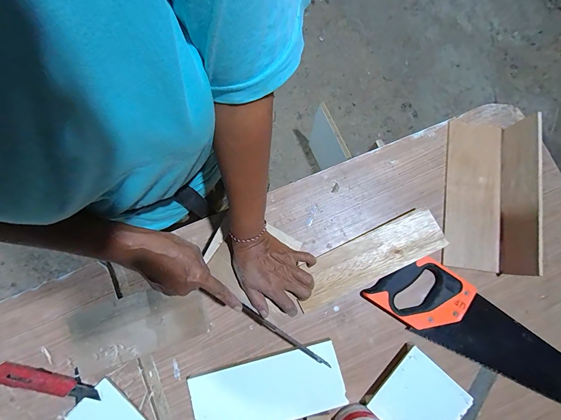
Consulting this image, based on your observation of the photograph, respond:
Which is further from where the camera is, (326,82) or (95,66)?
(326,82)

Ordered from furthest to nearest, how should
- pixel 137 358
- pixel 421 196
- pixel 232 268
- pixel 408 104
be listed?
pixel 408 104 → pixel 421 196 → pixel 137 358 → pixel 232 268

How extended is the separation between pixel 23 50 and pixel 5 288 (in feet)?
5.02

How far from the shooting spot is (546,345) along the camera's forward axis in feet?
1.55

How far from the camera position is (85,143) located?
19.1 centimetres

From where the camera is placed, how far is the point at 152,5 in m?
0.14

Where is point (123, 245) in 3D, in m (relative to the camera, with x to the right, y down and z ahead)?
(-0.168, 0.038, 0.307)

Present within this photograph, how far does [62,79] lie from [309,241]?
0.40 metres

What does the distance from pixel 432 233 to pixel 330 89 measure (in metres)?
1.11

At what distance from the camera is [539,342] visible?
47.2 centimetres

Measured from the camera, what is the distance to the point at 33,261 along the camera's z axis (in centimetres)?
122.2

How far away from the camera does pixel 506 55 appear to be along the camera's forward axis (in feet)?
4.60

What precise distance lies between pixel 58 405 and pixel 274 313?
1.256 ft

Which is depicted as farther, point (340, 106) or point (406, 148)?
point (340, 106)

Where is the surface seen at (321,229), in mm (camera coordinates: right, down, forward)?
(72, 33, 503)

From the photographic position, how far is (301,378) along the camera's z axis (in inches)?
17.85

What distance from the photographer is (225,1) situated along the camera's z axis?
0.546 feet

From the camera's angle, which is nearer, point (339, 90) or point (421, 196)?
point (421, 196)

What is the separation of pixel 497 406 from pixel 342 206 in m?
0.40

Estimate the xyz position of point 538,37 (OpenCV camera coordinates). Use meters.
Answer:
(1.245, -0.833, 1.390)

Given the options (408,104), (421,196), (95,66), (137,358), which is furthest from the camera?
(408,104)

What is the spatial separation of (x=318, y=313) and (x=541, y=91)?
1.65 metres

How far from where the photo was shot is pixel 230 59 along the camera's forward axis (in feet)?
0.67
